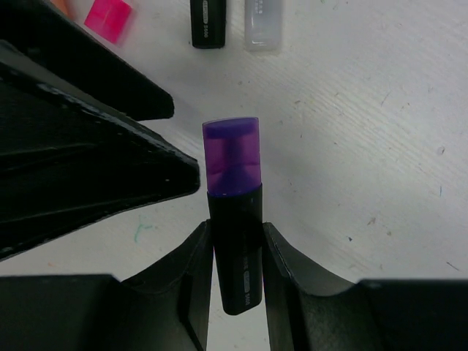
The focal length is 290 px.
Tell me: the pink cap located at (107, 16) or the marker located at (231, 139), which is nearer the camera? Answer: the marker
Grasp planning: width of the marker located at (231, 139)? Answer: 24 mm
